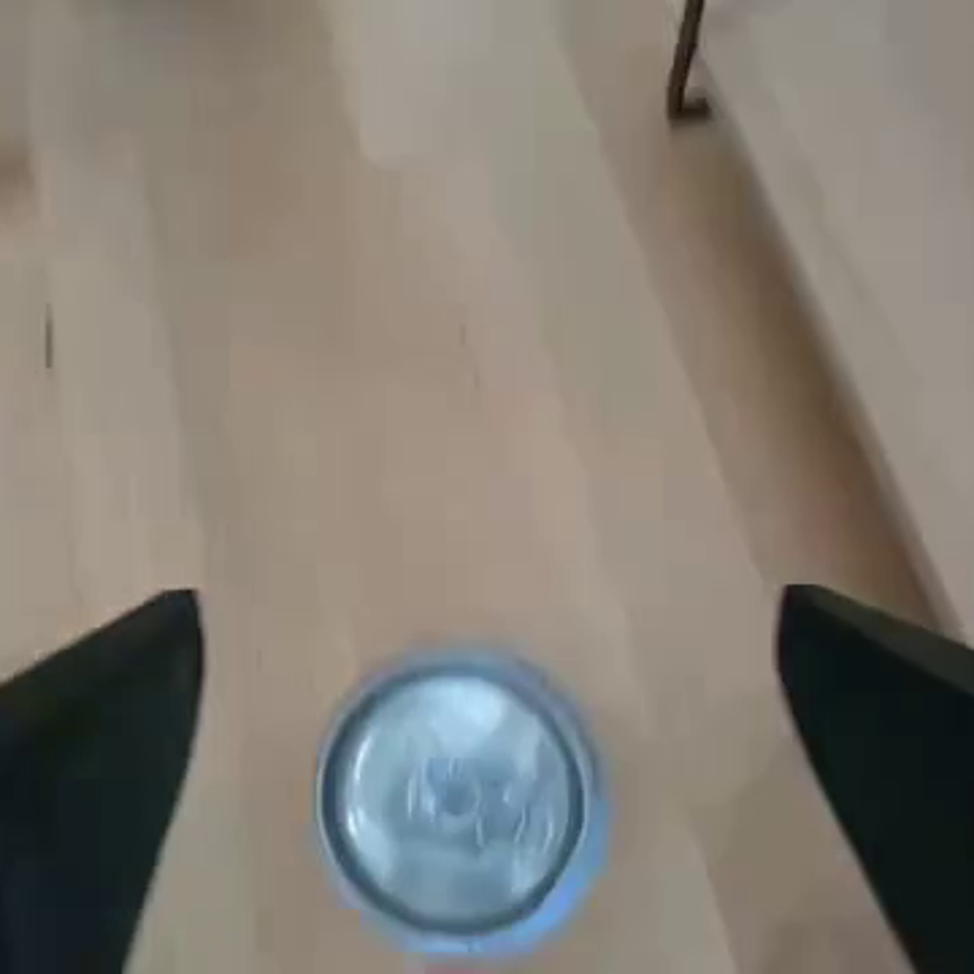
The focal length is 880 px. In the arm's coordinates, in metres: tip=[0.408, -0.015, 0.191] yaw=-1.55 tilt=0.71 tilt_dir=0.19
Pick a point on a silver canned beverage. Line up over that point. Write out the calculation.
Silver canned beverage: at (461, 796)
Spot straight below the gripper: (510, 701)
Error right in the image ≈ -0.010 m
Error up in the image ≈ -0.018 m
Image right, in the arm's axes = (cos(yaw), sin(yaw)) = (cos(-1.55), sin(-1.55)) = (0.021, -1.000)
Image up, in the arm's axes = (-sin(yaw), cos(yaw)) = (1.000, 0.021)
Move = error right × image right + error up × image up = -0.010 × (0.021, -1.000) + (-0.018) × (1.000, 0.021) = (-0.018, 0.010) m
New position = tip + move = (0.408, -0.015) + (-0.018, 0.010) = (0.390, -0.005) m
Distance to move = √((-0.018)² + 0.010²) = 0.021 m
Lined up to begin with (within 0.02 m)? 0.021 ≥ 0.02, so no
